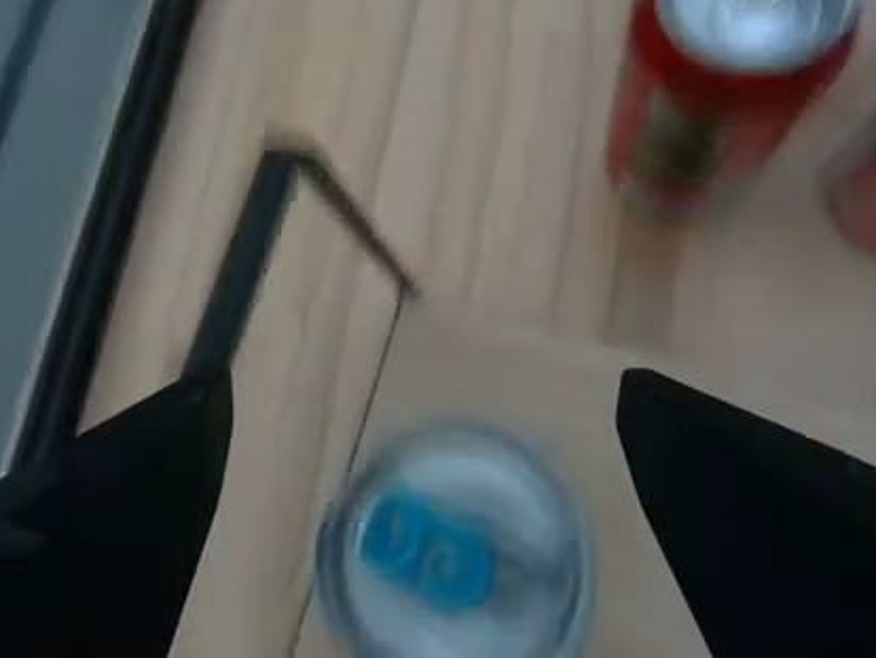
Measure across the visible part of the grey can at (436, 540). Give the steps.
Physical size ≈ 5.0 cm
Edge pixels: (318, 540), (589, 540)
Apparent size = 589 - 318 = 271 px
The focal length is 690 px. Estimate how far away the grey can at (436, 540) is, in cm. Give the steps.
Depth = focal length × physical size / apparent size = 690 × 5.0 / 271 = 12.7 cm
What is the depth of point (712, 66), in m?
0.20
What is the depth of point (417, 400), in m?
0.27
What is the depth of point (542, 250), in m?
0.32
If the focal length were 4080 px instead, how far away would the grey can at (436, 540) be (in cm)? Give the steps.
Depth = focal length × physical size / apparent size = 4080 × 5.0 / 271 = 75.3 cm
